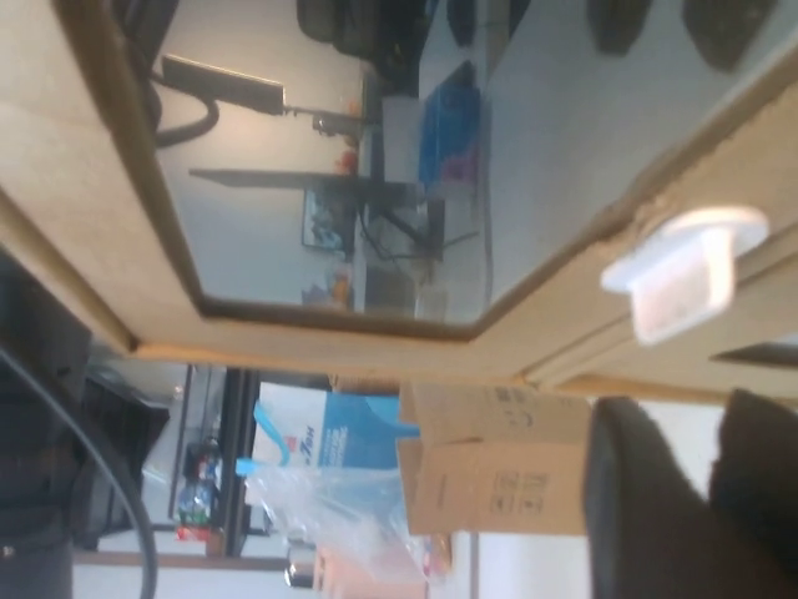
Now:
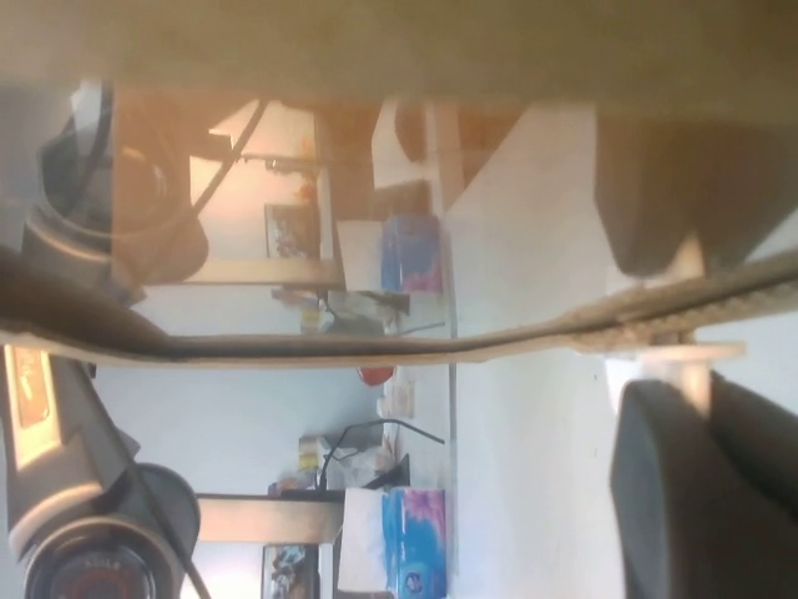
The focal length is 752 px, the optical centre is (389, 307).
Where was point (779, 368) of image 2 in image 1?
out of view
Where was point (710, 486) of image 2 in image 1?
on the gripper
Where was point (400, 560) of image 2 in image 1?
out of view
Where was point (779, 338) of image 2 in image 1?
out of view
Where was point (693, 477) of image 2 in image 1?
on the gripper
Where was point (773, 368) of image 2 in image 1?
out of view
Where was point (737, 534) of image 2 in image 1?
on the gripper
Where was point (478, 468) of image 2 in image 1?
out of view
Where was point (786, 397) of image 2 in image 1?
out of view
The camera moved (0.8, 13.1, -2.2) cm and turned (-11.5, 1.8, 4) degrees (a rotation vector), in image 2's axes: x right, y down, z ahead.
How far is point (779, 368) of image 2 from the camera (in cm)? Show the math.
In image 1: out of view, so can't triangulate
Estimated depth ≈ 33.7 cm
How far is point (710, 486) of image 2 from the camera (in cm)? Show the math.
In image 1: it moves with the camera, so can't triangulate
Estimated depth ≈ 8.7 cm
